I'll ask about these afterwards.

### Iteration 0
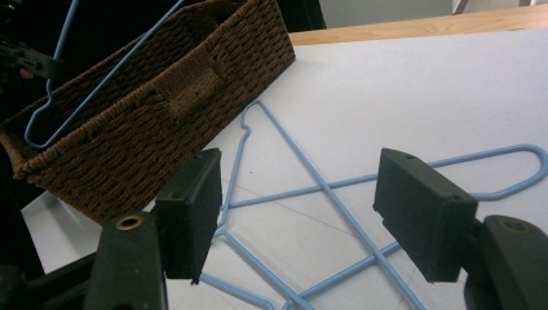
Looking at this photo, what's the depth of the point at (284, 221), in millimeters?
Approx. 248 mm
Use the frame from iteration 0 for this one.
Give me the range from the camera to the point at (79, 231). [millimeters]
Approx. 356 mm
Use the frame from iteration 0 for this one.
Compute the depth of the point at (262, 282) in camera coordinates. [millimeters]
Approx. 216 mm

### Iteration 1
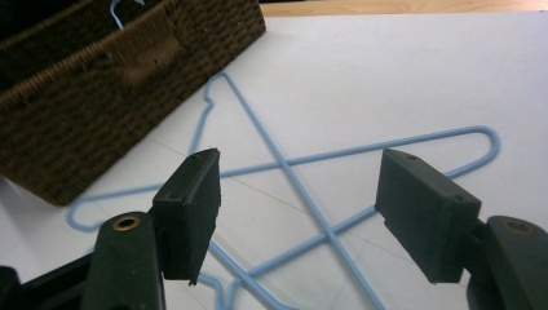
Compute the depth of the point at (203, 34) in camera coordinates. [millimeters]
Approx. 364 mm

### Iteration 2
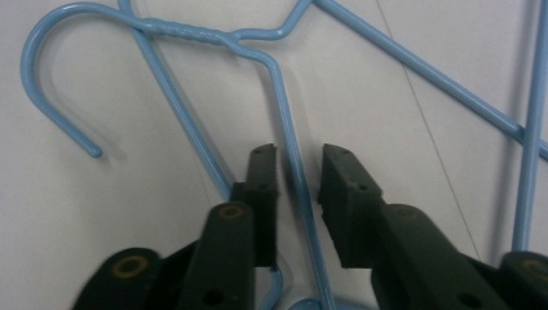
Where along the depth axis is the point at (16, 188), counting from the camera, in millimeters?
Approx. 113 mm

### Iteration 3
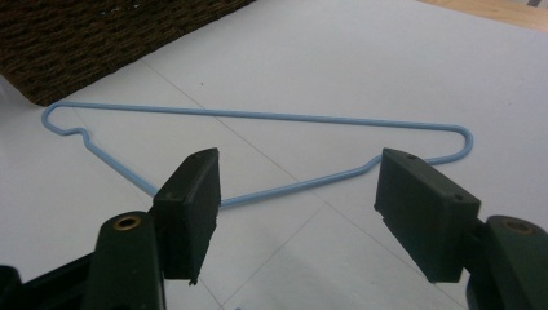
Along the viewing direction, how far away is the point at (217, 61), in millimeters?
Approx. 315 mm

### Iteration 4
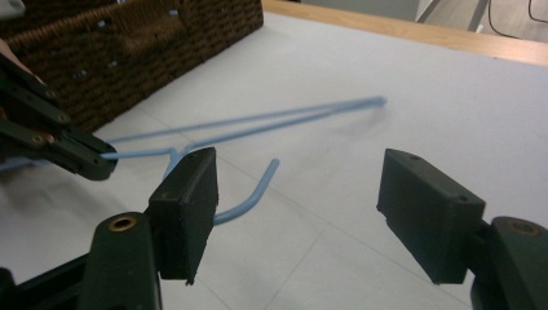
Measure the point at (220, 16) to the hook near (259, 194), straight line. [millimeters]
Approx. 285 mm
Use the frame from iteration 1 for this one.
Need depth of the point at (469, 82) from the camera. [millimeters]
Approx. 246 mm
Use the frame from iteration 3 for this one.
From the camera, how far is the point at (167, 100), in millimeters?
Approx. 283 mm
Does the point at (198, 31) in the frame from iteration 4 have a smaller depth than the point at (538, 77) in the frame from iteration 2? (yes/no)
No
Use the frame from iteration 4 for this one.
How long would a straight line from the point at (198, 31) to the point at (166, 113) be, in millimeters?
Approx. 127 mm
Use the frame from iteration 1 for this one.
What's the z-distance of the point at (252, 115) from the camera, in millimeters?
Approx. 309 mm
